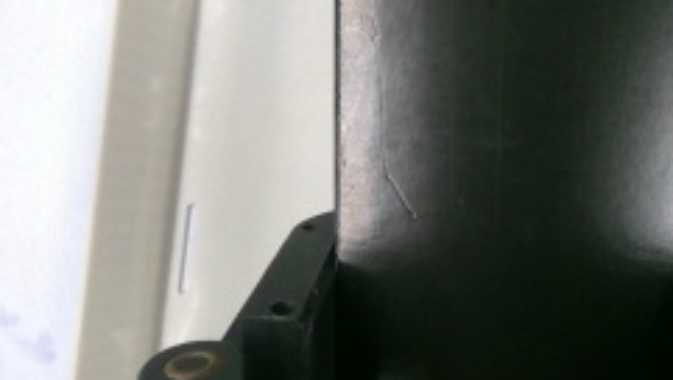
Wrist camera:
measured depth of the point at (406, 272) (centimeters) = 8.2
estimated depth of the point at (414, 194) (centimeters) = 8.1
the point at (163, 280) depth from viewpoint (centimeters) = 24.8
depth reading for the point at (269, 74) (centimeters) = 23.6
